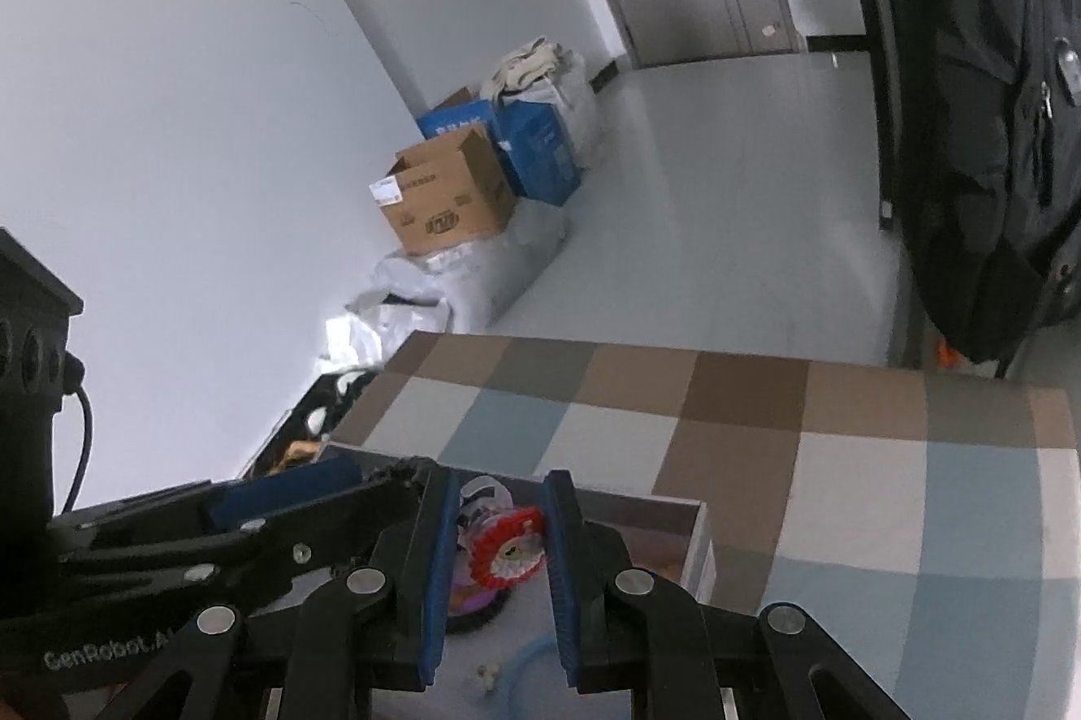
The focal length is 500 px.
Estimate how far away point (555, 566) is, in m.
0.087
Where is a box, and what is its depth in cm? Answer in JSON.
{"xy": [445, 195], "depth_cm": 105.6}
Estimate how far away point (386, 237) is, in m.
1.217
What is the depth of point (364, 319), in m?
1.079
